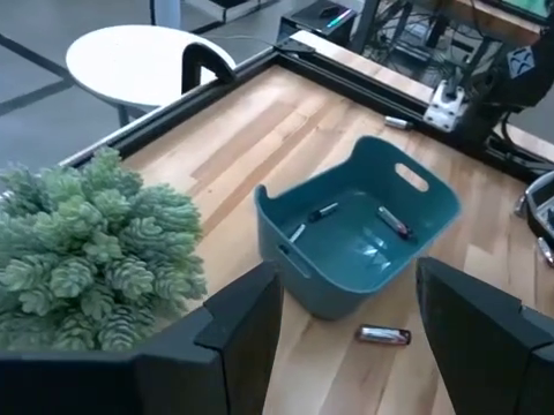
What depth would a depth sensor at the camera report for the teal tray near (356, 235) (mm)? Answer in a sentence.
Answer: The teal tray near (356, 235) sits about 442 mm away.
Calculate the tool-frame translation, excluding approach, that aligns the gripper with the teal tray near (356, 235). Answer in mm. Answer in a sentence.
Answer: The sideways and vertical offset from the gripper's axis to the teal tray near (356, 235) is 30 mm right and 123 mm down.
